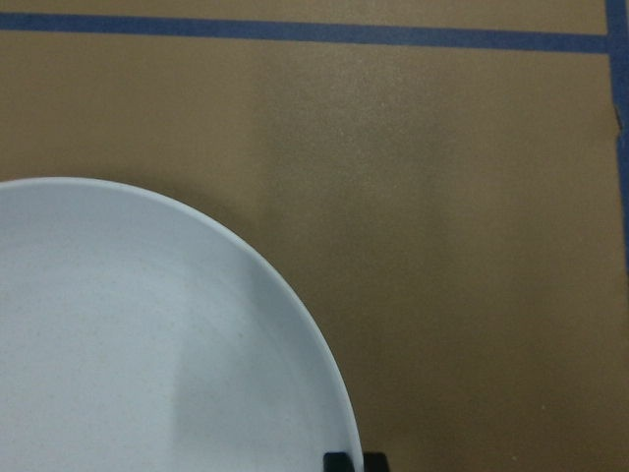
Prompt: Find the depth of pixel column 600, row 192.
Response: ~19.2 centimetres

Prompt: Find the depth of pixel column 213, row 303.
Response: ~18.0 centimetres

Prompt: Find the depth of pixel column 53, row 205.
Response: ~17.2 centimetres

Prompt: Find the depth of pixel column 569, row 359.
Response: ~17.7 centimetres

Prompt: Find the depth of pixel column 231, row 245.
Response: ~16.9 centimetres

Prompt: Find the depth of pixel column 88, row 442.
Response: ~18.1 centimetres

